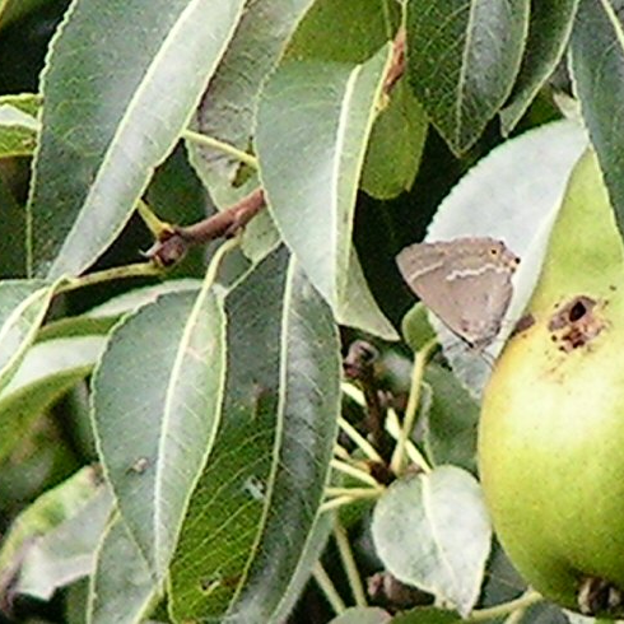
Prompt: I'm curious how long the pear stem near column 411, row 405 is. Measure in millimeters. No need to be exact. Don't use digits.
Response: Thirty-two millimetres

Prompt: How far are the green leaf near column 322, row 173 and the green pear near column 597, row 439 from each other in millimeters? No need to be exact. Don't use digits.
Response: Seventy-four millimetres

